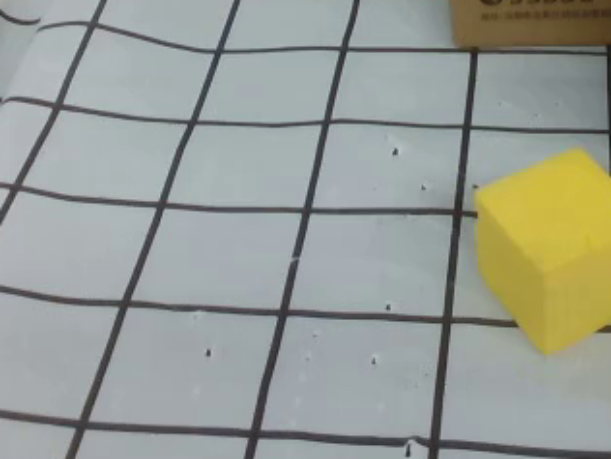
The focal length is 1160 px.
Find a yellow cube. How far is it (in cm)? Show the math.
Pixel: (563, 248)
Endpoints: (526, 169), (605, 326)
Size in pixels = sqrt((605 - 526)**2 + (326 - 169)**2) = 176 px
True size ~ 5.0 cm
Depth = focal length * true size / size in pixels = 1160 * 5.0 / 176 = 33.0 cm
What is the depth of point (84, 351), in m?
0.354
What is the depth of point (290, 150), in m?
0.414
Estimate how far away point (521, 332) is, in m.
0.342
